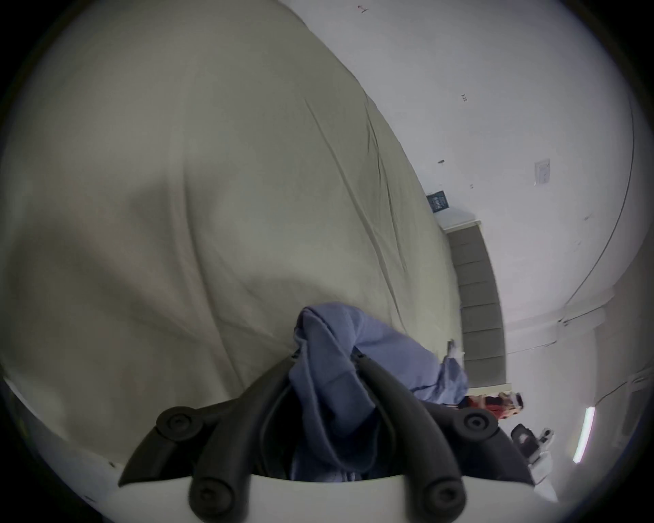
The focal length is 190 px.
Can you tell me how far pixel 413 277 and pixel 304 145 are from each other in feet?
0.985

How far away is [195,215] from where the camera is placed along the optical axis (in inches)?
3.22

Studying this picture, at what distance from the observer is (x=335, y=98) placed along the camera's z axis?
10.67 inches

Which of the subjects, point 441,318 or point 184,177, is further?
point 441,318

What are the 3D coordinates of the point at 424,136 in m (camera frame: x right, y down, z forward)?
(0.548, -0.708, 0.851)

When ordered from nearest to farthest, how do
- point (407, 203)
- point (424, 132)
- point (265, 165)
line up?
1. point (265, 165)
2. point (407, 203)
3. point (424, 132)

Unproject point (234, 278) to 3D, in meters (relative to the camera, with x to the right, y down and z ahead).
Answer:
(-0.049, 0.008, 0.094)

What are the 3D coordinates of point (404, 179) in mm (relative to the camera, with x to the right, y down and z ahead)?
(235, -254, 530)

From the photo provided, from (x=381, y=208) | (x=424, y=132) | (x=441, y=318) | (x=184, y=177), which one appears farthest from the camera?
(x=424, y=132)

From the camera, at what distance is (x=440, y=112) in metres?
0.701

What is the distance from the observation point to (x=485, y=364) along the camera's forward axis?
2.399ft

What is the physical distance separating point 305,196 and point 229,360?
0.425 ft

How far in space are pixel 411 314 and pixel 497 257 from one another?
208.4cm

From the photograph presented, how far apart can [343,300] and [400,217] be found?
0.888ft

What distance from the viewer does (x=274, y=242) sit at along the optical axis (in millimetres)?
119

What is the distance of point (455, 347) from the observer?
2.545ft

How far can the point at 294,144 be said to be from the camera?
0.506 ft

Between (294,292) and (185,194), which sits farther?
(294,292)

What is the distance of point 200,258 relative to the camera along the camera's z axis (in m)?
0.081

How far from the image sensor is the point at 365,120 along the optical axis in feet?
1.253

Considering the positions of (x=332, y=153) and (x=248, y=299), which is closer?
(x=248, y=299)

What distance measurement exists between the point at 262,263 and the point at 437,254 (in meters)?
0.789

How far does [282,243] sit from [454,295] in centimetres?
107.9
